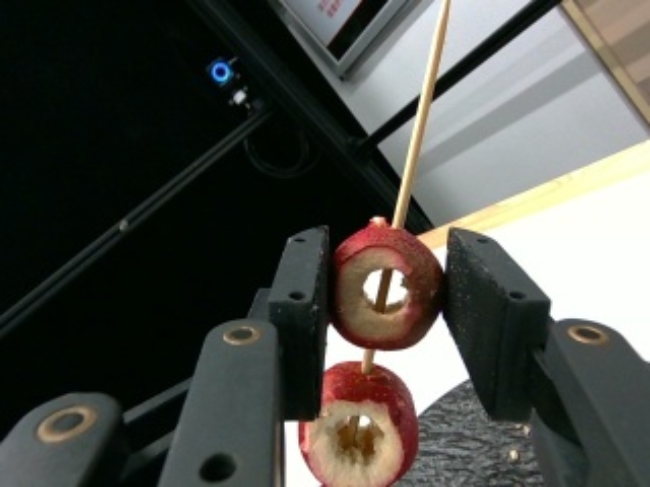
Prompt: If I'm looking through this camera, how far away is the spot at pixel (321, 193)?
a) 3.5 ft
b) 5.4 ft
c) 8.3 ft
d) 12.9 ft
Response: b)

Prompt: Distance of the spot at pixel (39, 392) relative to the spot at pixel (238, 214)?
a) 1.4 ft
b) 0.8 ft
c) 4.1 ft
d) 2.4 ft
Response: d)

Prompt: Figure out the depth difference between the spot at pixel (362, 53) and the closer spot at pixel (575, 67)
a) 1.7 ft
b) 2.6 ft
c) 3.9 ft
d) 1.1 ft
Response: d)

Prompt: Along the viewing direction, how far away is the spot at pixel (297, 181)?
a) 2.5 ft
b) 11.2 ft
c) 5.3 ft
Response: c)

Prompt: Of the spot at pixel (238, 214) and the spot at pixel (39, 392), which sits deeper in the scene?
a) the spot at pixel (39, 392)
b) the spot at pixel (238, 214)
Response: b)

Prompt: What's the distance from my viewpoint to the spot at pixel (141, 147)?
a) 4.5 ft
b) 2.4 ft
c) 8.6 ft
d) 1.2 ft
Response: a)

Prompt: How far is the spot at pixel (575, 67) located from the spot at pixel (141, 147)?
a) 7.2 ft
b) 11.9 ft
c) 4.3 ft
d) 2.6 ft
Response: c)

